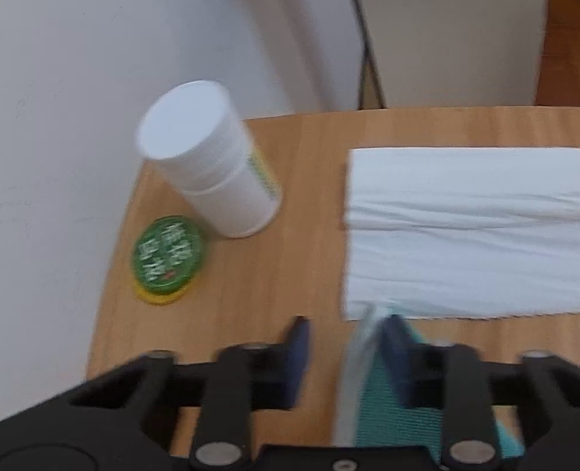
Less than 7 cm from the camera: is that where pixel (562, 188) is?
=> Nope.
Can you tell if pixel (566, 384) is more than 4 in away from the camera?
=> Nope.
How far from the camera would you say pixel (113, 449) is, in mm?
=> I'd estimate 59 mm.
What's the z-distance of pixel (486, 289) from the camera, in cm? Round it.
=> 15 cm or so.
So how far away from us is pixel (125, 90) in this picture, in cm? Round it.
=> 24 cm or so.
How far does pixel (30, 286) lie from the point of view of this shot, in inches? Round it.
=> Close to 7 in.
